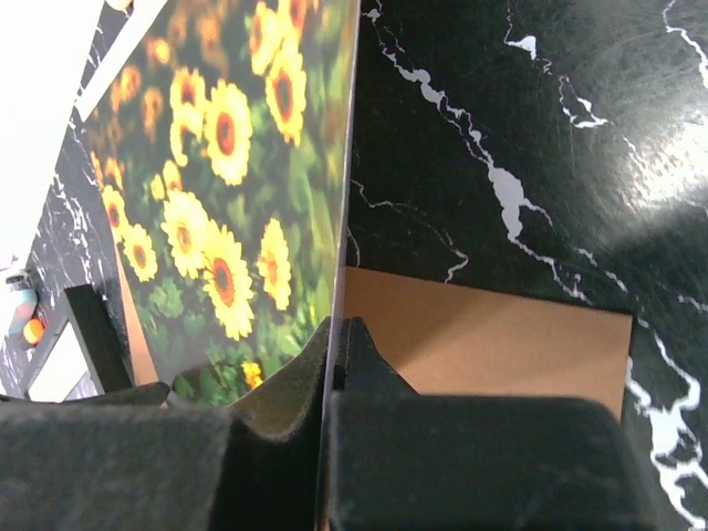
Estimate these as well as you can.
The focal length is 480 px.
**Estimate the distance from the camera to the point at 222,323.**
Approximately 328 mm.

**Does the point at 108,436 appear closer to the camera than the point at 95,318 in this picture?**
Yes.

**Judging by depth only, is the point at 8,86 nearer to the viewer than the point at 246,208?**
No.

